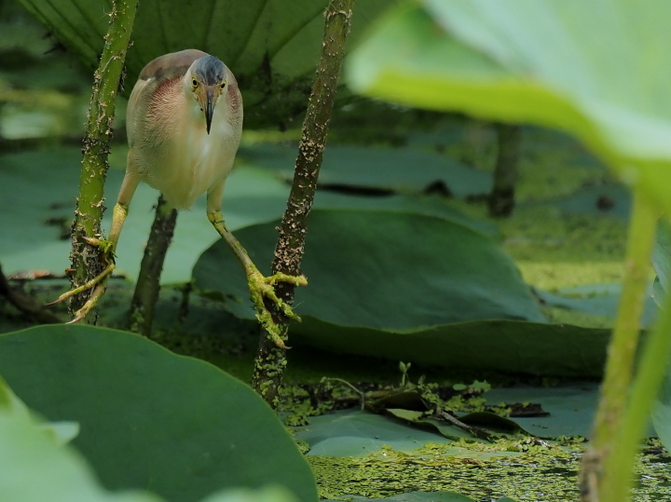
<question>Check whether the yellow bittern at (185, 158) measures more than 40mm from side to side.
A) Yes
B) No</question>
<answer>A</answer>
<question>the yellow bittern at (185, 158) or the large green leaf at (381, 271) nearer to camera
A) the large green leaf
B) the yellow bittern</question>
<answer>B</answer>
